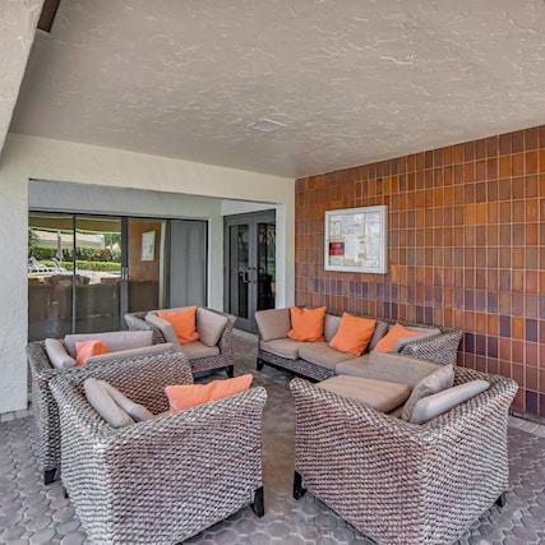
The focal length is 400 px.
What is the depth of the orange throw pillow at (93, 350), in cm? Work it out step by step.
Edges: (75, 361), (106, 346)
True size ≈ 25.2 cm
Apparent size = √((106 - 75)² + (361 - 346)²) = 34 px
Distance = focal length × true size / apparent size = 400 × 25.2 / 34 = 296.5 cm
